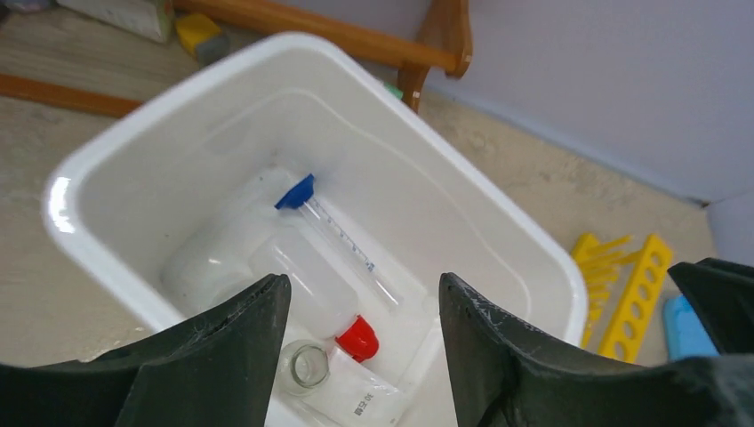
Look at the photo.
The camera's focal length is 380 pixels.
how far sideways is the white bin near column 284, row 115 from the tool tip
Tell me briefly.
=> My estimate is 8.5 cm to the left.
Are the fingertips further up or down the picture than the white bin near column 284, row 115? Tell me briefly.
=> The fingertips are further down in the picture.
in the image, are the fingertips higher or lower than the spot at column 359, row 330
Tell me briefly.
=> The fingertips are higher in the image.
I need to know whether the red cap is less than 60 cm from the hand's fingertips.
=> yes
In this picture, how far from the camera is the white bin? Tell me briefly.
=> 35.8 cm or so.
